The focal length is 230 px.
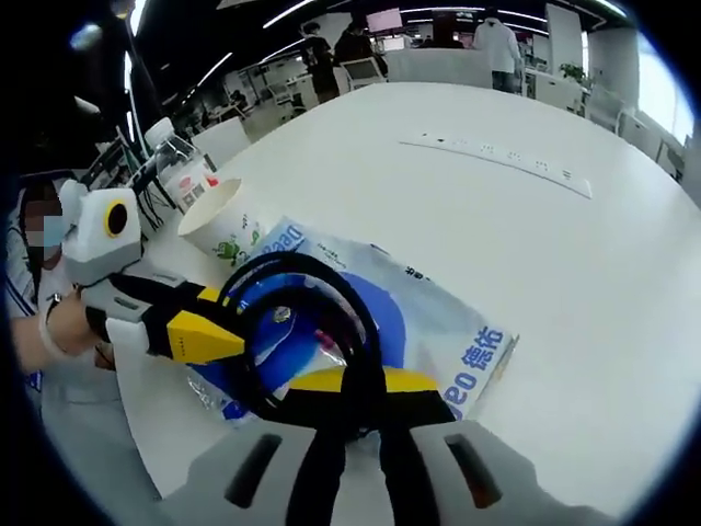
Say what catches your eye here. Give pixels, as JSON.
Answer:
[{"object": "cable", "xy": [318, 329]}]

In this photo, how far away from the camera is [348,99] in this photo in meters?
0.611

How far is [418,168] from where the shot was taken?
0.852 ft

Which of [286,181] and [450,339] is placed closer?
[450,339]

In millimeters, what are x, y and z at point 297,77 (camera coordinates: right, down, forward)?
(-1132, -3373, 2967)

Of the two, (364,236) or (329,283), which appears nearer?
(329,283)

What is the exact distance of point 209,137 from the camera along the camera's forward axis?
4.383 ft

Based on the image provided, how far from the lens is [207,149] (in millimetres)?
1361

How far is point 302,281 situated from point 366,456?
0.386 feet

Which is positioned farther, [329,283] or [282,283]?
[282,283]

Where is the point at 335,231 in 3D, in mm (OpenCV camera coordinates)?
(-24, -34, 220)

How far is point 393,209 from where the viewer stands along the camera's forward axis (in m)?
0.222

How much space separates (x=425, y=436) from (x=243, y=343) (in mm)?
122

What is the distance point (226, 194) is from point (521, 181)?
1.057 feet

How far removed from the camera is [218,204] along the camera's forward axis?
18.8 cm

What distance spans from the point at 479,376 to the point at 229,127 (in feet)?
6.923

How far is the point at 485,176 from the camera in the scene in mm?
227

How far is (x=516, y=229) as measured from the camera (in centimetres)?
17.4
